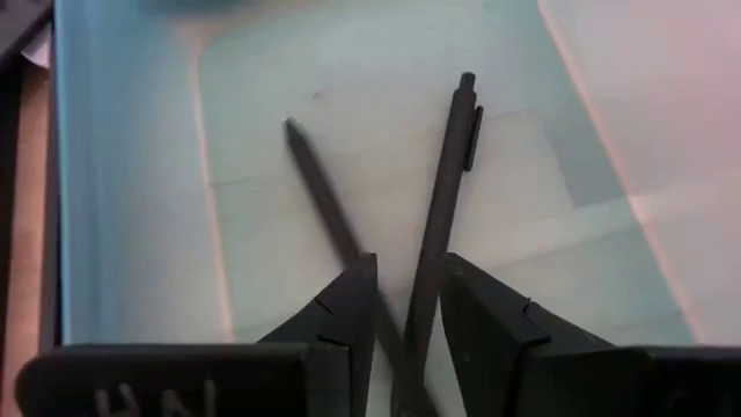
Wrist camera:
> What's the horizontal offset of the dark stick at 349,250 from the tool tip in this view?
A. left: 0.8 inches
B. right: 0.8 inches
A.
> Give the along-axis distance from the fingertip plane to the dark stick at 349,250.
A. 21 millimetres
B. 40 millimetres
B.
